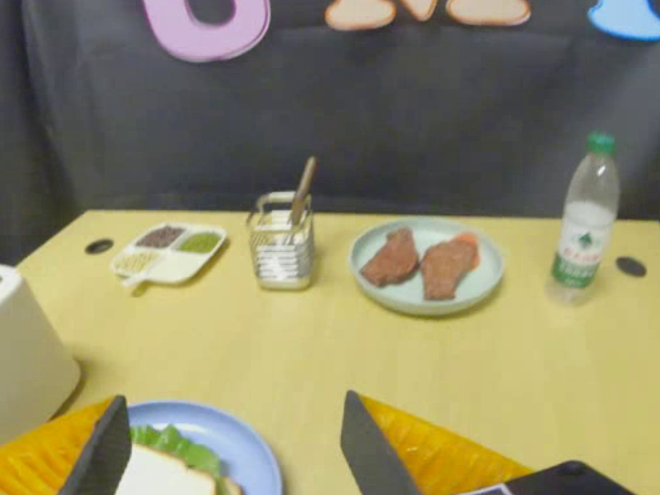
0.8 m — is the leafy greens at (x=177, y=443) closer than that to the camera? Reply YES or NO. YES.
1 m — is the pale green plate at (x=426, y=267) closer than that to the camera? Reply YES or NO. YES.
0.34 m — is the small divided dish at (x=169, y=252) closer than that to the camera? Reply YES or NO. NO.
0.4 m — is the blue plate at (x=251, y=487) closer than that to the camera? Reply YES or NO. YES.
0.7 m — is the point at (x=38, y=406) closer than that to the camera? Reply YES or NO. YES.
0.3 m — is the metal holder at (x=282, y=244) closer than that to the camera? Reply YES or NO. NO.
